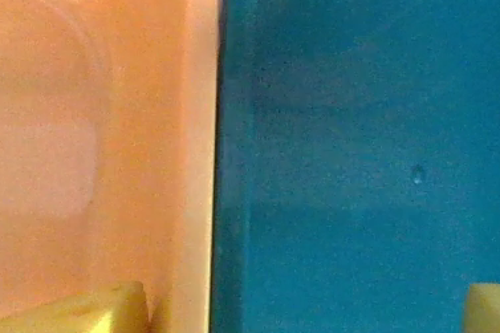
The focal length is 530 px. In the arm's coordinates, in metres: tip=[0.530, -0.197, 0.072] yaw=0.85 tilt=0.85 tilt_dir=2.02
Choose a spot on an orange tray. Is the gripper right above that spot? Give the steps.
Orange tray: pixel (187, 61)
Spot straight below the gripper: (219, 298)
Error right in the picture ≈ -0.025 m
Error up in the picture ≈ 0.041 m
Picture right, in the arm's axes = (cos(yaw), sin(yaw)) = (cos(0.85), sin(0.85)) = (0.660, 0.751)
Picture up, in the arm's axes = (-sin(yaw), cos(yaw)) = (-0.751, 0.660)
Move = error right × picture right + error up × picture up = -0.025 × (0.660, 0.751) + 0.041 × (-0.751, 0.660) = (-0.047, 0.008) m
New position = tip + move = (0.530, -0.197) + (-0.047, 0.008) = (0.483, -0.189) m
Distance to move = √((-0.047)² + 0.008²) = 0.048 m
Lined up (within 0.02 m)? 0.048 ≥ 0.02, so no
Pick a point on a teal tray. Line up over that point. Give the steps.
Teal tray: pixel (406, 128)
Spot straight below the gripper: (219, 298)
Error right in the picture ≈ 0.063 m
Error up in the picture ≈ 0.055 m
Picture right, in the arm's axes = (cos(yaw), sin(yaw)) = (cos(0.85), sin(0.85)) = (0.660, 0.751)
Picture up, in the arm's axes = (-sin(yaw), cos(yaw)) = (-0.751, 0.660)
Move = error right × picture right + error up × picture up = 0.063 × (0.660, 0.751) + 0.055 × (-0.751, 0.660) = (0.000, 0.084) m
New position = tip + move = (0.530, -0.197) + (0.000, 0.084) = (0.530, -0.113) m
Distance to move = √(0.000² + 0.084²) = 0.084 m
Already lined up (within 0.02 m)? 0.084 ≥ 0.02, so no
